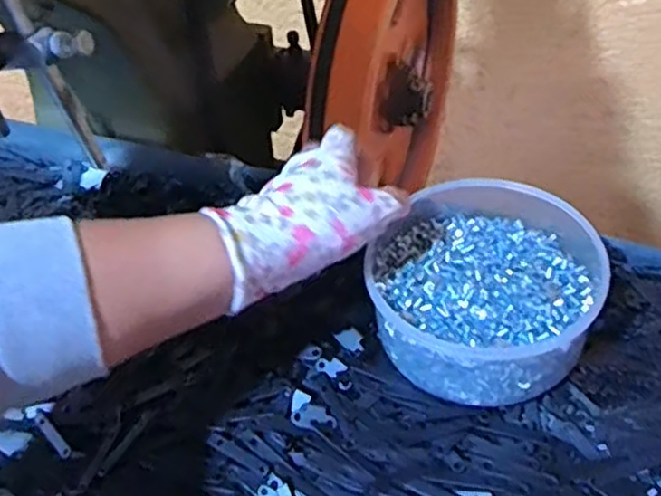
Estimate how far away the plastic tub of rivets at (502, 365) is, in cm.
47.2
